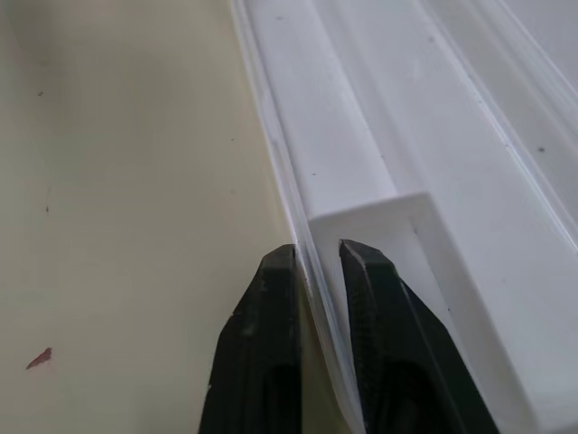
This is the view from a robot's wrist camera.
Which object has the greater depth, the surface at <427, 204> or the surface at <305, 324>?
The surface at <427, 204>.
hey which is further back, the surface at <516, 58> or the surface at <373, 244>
The surface at <516, 58>.
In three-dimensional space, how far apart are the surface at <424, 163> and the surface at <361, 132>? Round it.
0.02 metres.
